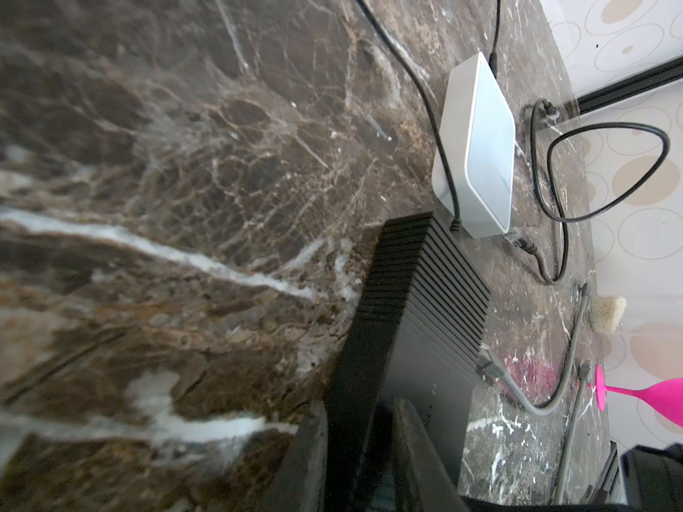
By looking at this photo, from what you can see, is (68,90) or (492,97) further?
(492,97)

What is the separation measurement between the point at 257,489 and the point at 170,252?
2.85 inches

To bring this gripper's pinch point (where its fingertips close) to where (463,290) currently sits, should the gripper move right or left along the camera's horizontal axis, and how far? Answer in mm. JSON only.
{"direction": "right", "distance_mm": 53}

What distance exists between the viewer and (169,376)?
3.10 inches

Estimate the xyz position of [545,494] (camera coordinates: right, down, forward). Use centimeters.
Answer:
(19.4, 21.1, 26.0)

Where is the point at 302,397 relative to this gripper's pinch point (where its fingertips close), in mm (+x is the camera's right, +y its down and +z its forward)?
(-18, -4, 10)

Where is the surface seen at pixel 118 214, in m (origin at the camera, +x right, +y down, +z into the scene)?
(-0.056, -0.010, 0.075)

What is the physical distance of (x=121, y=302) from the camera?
7.4 cm

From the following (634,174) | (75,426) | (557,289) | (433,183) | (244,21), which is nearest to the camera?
(75,426)

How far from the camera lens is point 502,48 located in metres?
0.295

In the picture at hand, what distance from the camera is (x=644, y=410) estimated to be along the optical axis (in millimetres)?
530

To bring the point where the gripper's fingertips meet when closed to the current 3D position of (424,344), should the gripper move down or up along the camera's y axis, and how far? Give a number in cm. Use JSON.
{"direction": "up", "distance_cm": 1.9}

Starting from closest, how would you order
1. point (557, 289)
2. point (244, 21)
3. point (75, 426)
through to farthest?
point (75, 426) < point (244, 21) < point (557, 289)

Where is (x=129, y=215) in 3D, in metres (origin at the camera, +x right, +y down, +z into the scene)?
(-0.054, -0.010, 0.076)

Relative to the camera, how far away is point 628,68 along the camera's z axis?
59.7cm

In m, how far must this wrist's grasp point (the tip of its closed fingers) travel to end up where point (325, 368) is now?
0.022

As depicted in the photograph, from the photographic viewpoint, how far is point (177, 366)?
80mm

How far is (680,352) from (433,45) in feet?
2.422

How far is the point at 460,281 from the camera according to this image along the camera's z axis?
0.425 ft

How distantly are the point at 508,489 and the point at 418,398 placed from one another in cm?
18.1

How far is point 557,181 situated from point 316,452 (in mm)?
499

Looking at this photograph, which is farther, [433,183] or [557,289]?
[557,289]

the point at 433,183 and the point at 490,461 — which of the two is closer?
the point at 433,183

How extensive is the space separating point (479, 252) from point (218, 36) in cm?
19.6

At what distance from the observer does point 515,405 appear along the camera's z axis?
0.231 metres

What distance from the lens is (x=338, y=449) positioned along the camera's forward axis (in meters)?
0.091
